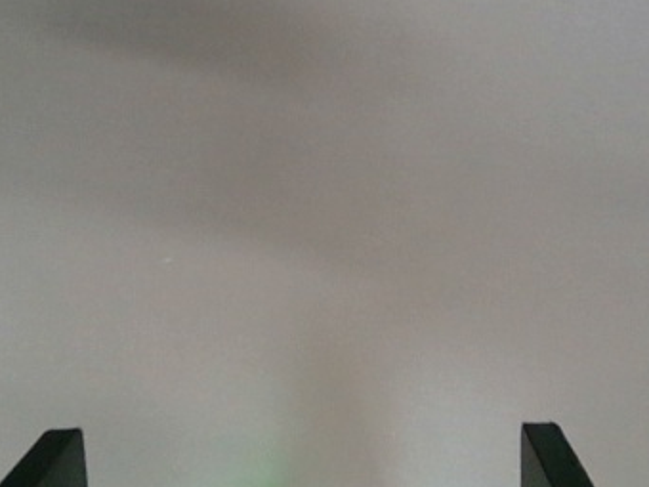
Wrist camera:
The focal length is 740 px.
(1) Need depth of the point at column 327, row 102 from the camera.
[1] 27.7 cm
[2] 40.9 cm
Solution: 2
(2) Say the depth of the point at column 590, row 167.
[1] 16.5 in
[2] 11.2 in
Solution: 1
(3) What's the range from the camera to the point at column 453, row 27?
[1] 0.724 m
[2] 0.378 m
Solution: 2
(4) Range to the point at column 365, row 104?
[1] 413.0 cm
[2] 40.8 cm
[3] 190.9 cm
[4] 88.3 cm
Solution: 2
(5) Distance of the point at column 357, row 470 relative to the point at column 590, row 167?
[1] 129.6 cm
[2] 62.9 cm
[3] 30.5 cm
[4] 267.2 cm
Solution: 3
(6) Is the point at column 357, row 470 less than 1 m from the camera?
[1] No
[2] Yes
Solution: 2
